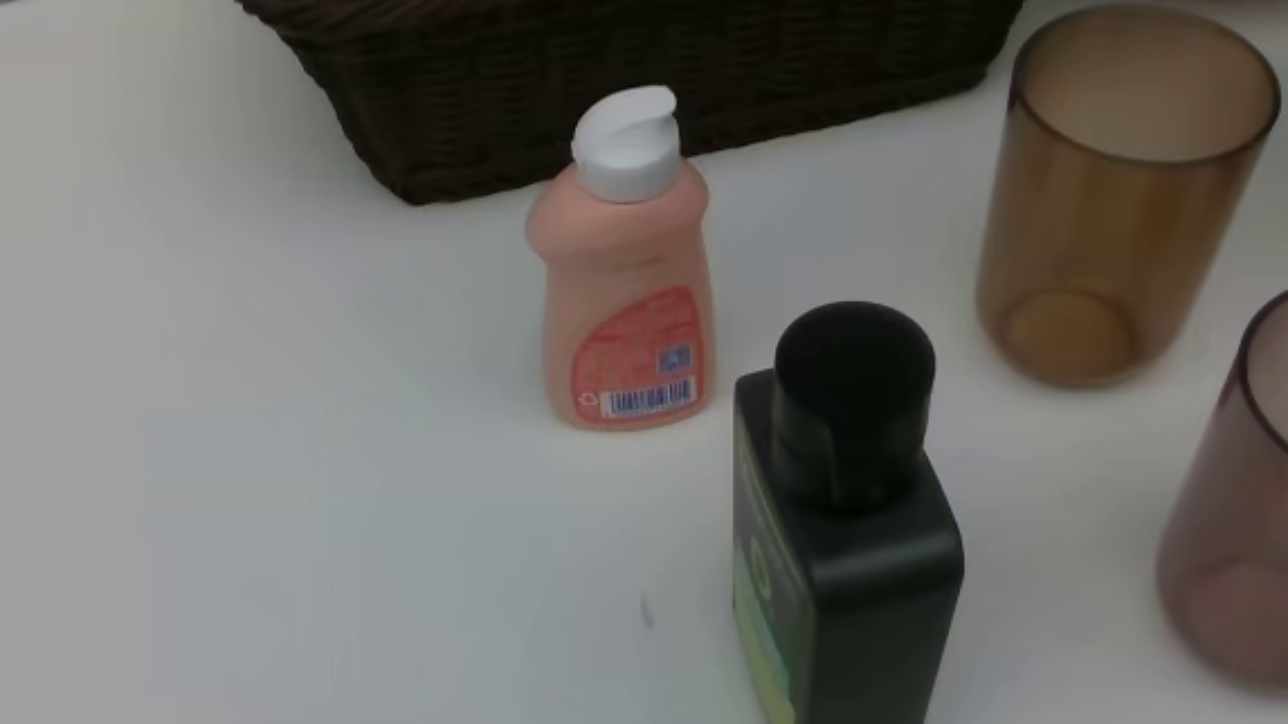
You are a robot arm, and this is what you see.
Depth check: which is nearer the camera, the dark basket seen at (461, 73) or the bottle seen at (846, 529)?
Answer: The bottle is closest.
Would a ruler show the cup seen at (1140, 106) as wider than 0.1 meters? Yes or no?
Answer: No
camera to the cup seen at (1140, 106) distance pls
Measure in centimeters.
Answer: The depth is 41.1 centimeters.
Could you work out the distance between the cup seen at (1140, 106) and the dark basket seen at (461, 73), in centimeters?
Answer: It comes to 21.5 centimeters.
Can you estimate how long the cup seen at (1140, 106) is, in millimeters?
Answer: 114 millimeters.
